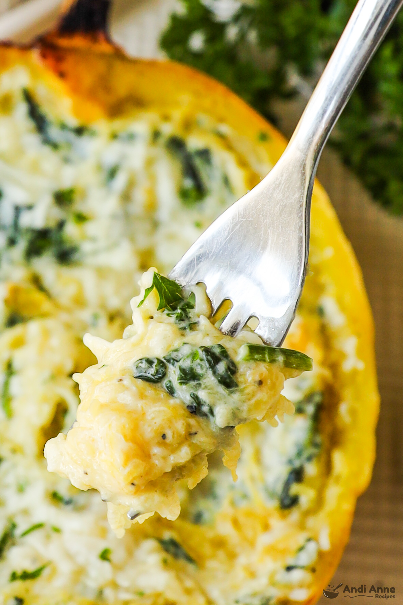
### Determine the physical width of the food on fork. In centimetres, please. No need to be exact. Leave out the unit.
4

### Next, the distance between the food on fork located at x=168, y=403 and the parsley garnish located at x=172, y=300. In centimetres, please. No need to be exact. Leave out the unit.
2

### Work out how long the parsley garnish located at x=172, y=300 is. In centimetres, please. No need to be exact. Leave out the unit.
1

